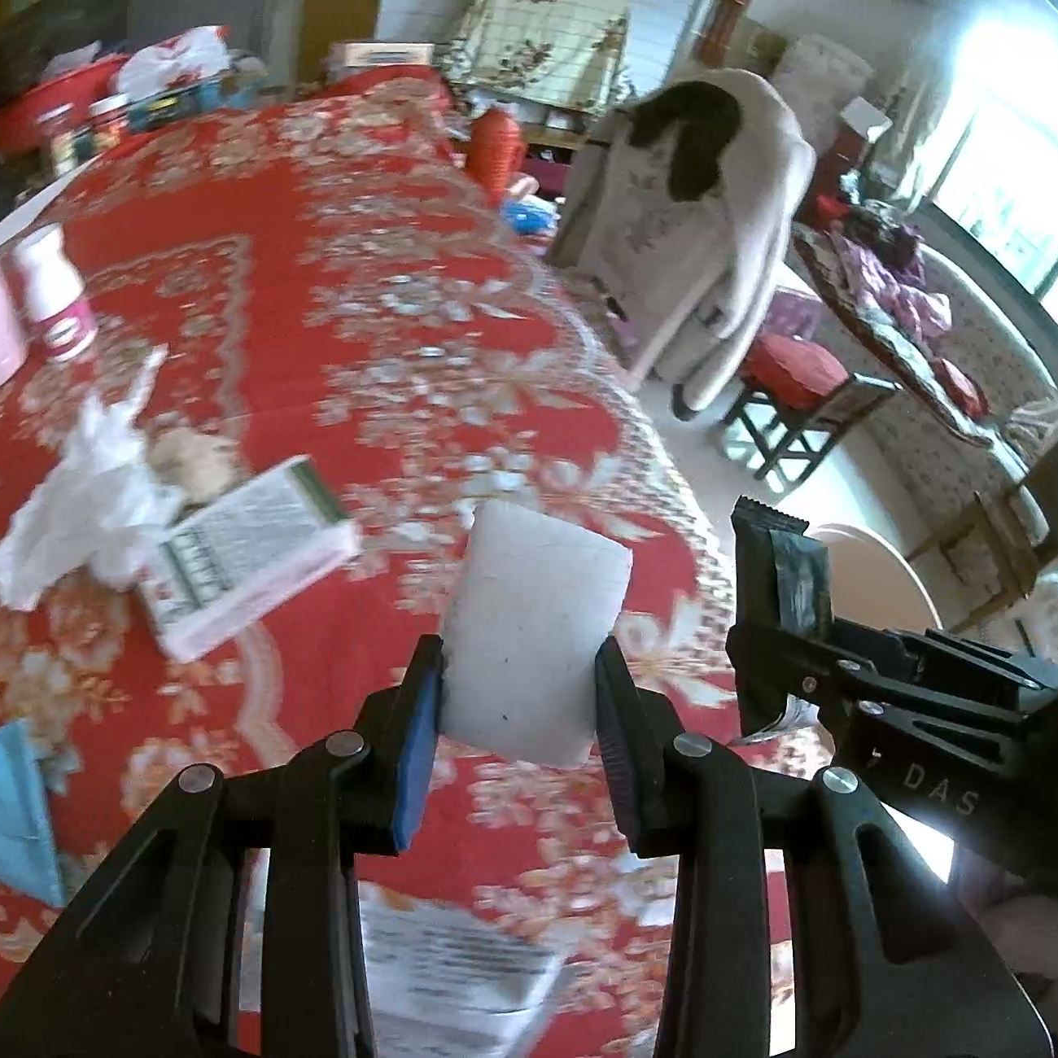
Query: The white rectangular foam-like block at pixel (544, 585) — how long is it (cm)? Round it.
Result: Approximately 6 cm.
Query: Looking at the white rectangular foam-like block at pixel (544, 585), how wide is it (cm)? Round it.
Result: 3 cm wide.
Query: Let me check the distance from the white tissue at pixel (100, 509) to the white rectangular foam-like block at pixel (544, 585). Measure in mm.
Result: It comes to 186 mm.
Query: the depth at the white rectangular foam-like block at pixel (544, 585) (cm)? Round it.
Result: 11 cm, roughly.
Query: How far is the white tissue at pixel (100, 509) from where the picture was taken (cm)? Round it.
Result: Roughly 16 cm.
